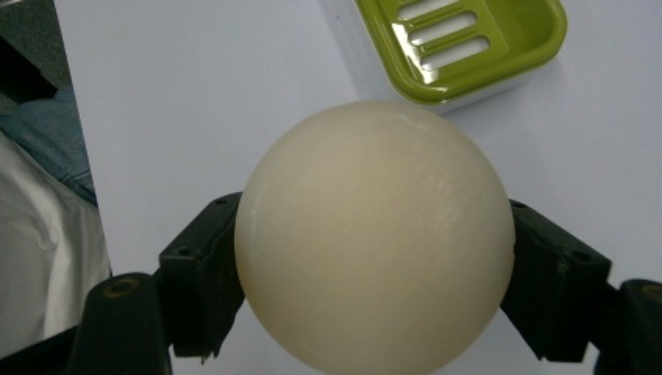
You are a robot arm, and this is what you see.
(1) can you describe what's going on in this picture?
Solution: a black gripper is holding a smooth, round, cream-colored object over a plain white surface. a green slotted dish sits near the top, and some fabric is visible along the left edge.
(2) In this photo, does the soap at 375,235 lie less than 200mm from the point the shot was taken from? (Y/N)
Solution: Y
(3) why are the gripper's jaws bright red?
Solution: they aren't red, the jaws are black.
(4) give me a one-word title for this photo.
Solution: grip
